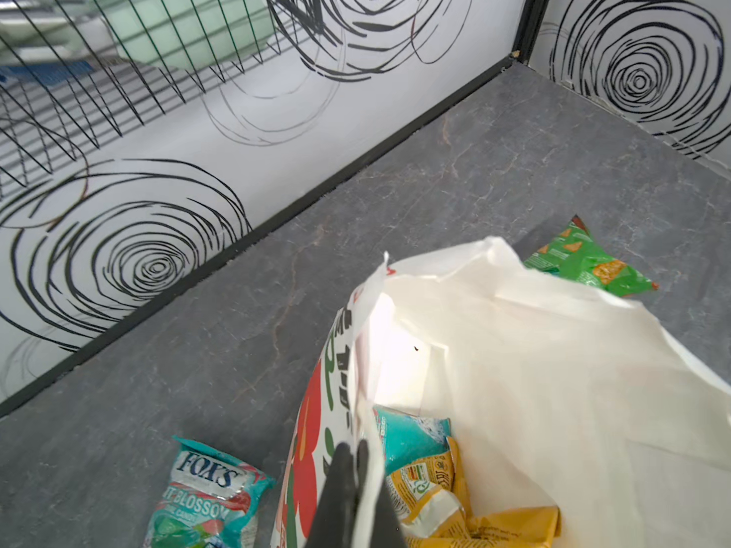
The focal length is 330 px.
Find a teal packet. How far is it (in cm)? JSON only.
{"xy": [202, 526], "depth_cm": 30.7}
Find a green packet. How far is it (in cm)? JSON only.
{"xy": [571, 258], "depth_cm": 38.3}
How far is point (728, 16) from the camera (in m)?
0.437
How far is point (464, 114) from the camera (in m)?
0.590
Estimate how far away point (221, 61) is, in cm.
19.2
